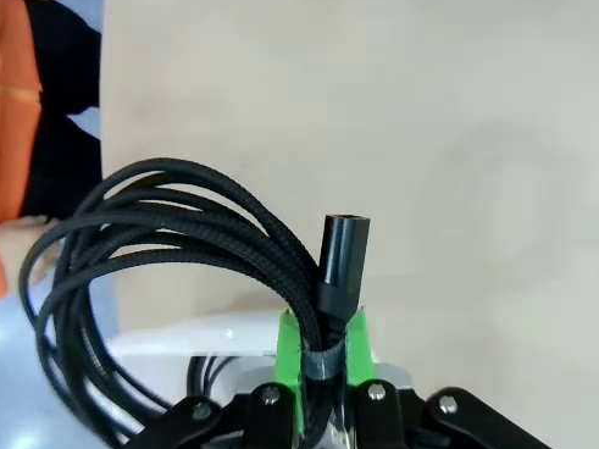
How far from the camera would you say pixel 508,325 is? No need to be exact.
13 inches

How far does pixel 584,181 lie from the point of view of this shot? No need to be exact.
12 inches

How far are pixel 595,71 and pixel 508,325 from each other? No need to be exact.
9 inches

Checking: how far is pixel 40,387 from my camera right now? No need to be exact.
68 inches

In this image, which is closer: pixel 247,334 or pixel 558,244?
pixel 247,334

what is distance of pixel 487,103 to the camera
No need to be exact.
12 inches

How far does the camera sit from pixel 595,71? No need to be exact.
11 inches

What's the spatial distance between pixel 40,387 and pixel 247,334? No need to be exact.
79 inches

